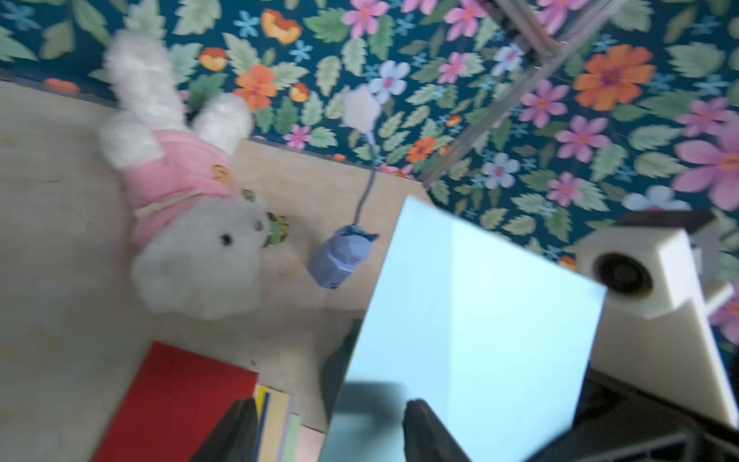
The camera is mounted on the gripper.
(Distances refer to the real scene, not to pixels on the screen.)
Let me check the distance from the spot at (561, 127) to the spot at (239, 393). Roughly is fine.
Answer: 85cm
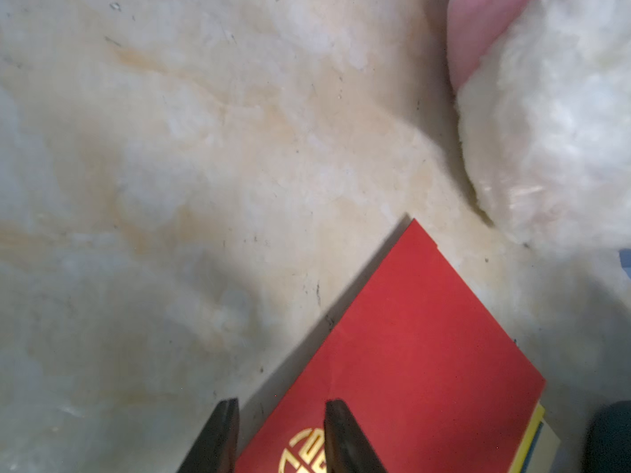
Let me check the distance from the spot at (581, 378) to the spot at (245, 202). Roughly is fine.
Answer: 26cm
